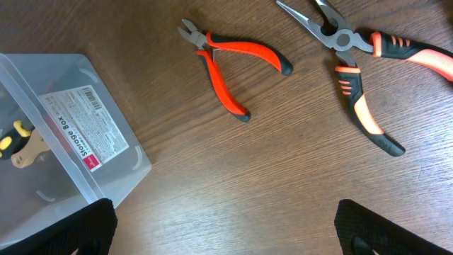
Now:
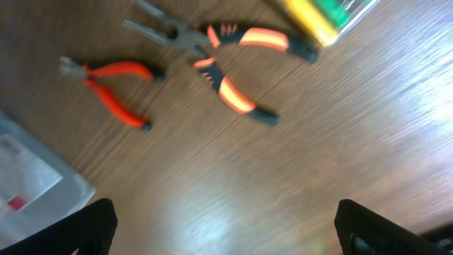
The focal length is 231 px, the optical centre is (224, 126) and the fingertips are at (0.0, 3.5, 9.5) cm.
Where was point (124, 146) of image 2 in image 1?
[206, 129]
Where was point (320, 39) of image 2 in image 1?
out of view
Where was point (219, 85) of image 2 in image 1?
[357, 98]
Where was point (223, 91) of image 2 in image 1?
[357, 106]
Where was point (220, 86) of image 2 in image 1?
[358, 100]
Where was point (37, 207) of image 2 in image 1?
[104, 171]
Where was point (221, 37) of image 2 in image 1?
[389, 49]
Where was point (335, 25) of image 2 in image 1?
out of view
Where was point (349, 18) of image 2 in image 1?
out of view
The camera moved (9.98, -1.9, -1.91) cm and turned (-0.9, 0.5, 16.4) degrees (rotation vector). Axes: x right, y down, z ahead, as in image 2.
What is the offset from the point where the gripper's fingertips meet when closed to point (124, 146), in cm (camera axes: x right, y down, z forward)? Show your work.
Same point in image 1: (206, 129)
Lens distortion: small
Corrected for the turn = (206, 129) rotated by (0.9, -0.5, -16.4) degrees = (205, 131)
Parallax in x = 205 - 124 = 81 px
Pixels from centre = 205 - 224 = -19 px
Depth = (focal length · move right - pixels from centre · move ahead) / parallax = (231 · 9.98 - (-19) · (-1.91)) / 81 = (2305.38 - 36.29) / 81 = 2269.09 / 81 = 28.0 cm
Right of the camera = (x - centre x) · depth / focal length = (124 - 224) · 28.0 / 231 = -12.1 cm
Down from the camera = (y - centre y) · depth / focal length = (146 - 126) · 28.0 / 231 = 2.4 cm
Offset = (right, down, depth) - fingertips = (-12.1, 2.4, 28.0) - (0.0, 3.5, 9.5) = (-12.1, -1.1, 18.5) cm
Between the fingers? no
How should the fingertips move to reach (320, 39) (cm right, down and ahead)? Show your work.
Same point in image 1: out of view, so can't triangulate
Depth by eye ≈ 17.0 cm
Right of the camera = (x - centre x) · depth / focal length = (320 - 224) · 17.0 / 231 = 7.1 cm
Down from the camera = (y - centre y) · depth / focal length = (39 - 126) · 17.0 / 231 = -6.4 cm
Offset = (right, down, depth) - fingertips = (7.1, -6.4, 17.0) - (0.0, 3.5, 9.5) = (7.1, -9.9, 7.5) cm
Between the fingers? no
